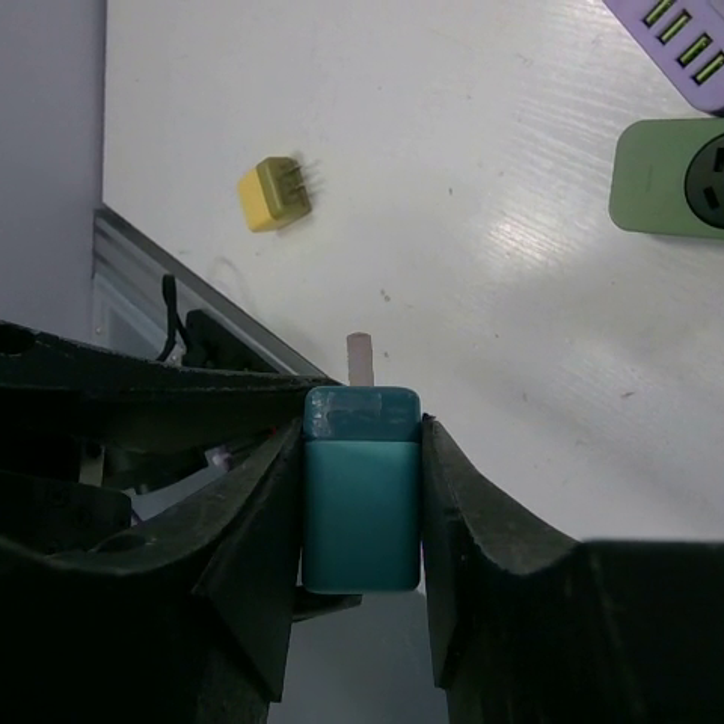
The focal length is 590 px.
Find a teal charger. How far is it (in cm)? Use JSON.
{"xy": [361, 430], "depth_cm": 12.9}
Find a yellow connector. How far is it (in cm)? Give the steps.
Location: (273, 195)
Edge pixels: (264, 162), (282, 226)
Span in the image = √((282 − 264)² + (226 − 162)²) = 66 px
Real span ≈ 4.4 cm
Distance = focal length × real span / span in the image = 590 × 4.4 / 66 = 39.3 cm
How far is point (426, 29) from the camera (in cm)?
32.9
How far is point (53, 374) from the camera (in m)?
0.136
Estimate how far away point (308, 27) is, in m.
0.384
